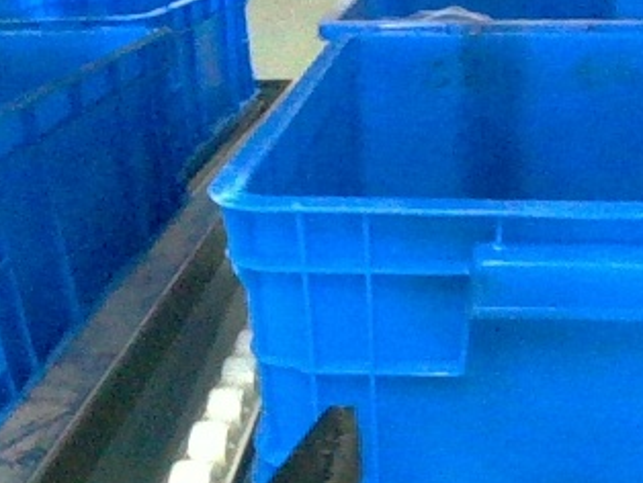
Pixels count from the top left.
[INFO] pixel (248,187) distance from lens: 0.362 m
[INFO] dist pixel (191,205) to pixel (347,346): 0.393 m
[INFO] measured distance pixel (248,187) to pixel (388,226): 0.072 m
[INFO] camera depth of pixel (388,226): 0.322 m
